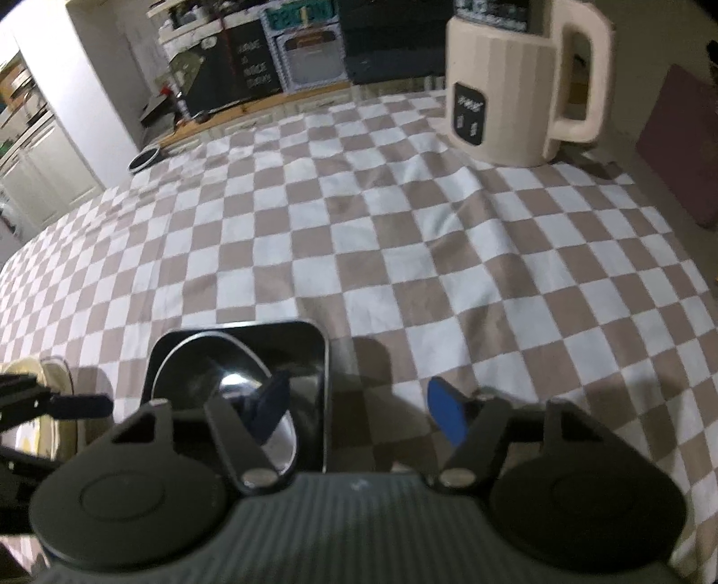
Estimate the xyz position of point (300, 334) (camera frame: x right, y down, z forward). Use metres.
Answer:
(-0.038, 0.018, 0.209)

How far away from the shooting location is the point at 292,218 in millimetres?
319

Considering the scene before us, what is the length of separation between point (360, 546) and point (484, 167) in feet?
1.194

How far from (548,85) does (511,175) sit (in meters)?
0.111

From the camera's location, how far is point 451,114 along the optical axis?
0.326 m

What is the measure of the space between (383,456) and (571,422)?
14.5cm

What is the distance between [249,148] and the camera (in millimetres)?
409

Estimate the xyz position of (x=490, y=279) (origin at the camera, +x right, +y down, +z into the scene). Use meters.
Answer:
(0.102, -0.020, 0.246)

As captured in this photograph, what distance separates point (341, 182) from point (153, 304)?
9.18 inches

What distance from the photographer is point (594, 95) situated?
0.661 ft

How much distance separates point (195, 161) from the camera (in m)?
0.418

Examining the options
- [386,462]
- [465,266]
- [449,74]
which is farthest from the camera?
[449,74]

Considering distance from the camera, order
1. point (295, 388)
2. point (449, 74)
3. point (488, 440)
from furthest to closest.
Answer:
point (449, 74)
point (295, 388)
point (488, 440)

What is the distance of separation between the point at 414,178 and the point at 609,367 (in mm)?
255

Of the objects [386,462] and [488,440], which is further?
[386,462]

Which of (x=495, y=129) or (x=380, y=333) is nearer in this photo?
(x=380, y=333)

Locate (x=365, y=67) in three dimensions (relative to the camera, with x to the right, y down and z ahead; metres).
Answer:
(0.031, -1.180, 1.352)

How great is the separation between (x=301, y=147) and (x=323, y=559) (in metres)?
0.429

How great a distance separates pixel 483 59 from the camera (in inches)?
9.25

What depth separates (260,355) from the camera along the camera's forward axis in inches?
8.47

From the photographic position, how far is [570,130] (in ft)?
0.835

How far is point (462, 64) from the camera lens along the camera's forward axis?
0.260m

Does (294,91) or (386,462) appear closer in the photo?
(386,462)
